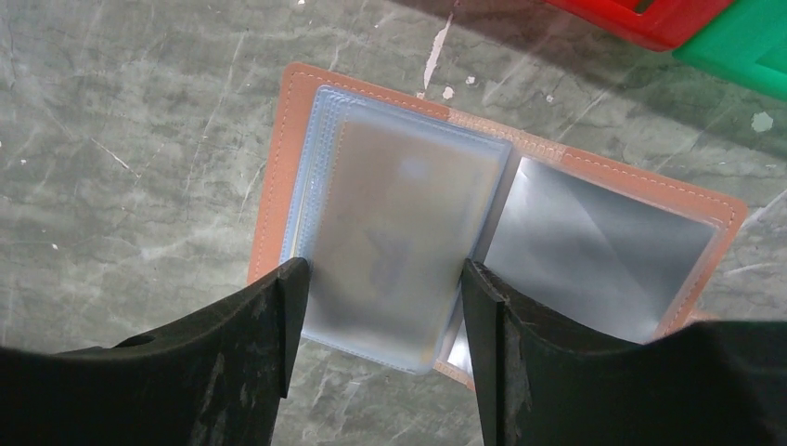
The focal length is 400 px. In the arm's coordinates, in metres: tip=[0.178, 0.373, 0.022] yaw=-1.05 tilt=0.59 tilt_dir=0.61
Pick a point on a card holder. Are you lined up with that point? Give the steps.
Card holder: pixel (599, 234)
Where the gripper would land: (385, 271)
Error right in the image ~ 0.077 m
Error up in the image ~ 0.014 m
Image right, in the arm's axes = (cos(yaw), sin(yaw)) = (cos(-1.05), sin(-1.05)) = (0.498, -0.867)
Image up, in the arm's axes = (-sin(yaw), cos(yaw)) = (0.867, 0.498)
Move = error right * image right + error up * image up = 0.077 * (0.498, -0.867) + 0.014 * (0.867, 0.498) = (0.050, -0.060) m
New position = tip + move = (0.178, 0.373) + (0.050, -0.060) = (0.228, 0.313) m
Distance to move = sqrt(0.050**2 + (-0.060)**2) = 0.078 m
Lined up (within 0.02 m)? 0.078 >= 0.02, so no
